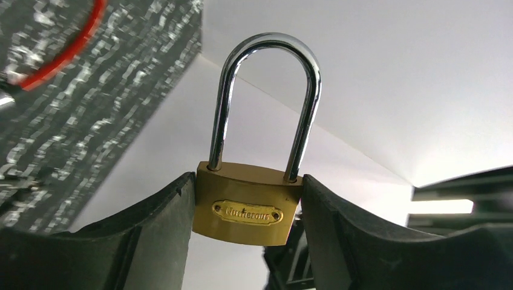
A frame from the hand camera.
width across the lock - 4.7 centimetres
measured depth of the lock - 13.2 centimetres
the steel shackle range from camera - 11.2 centimetres
the lock max extent - 10.5 centimetres
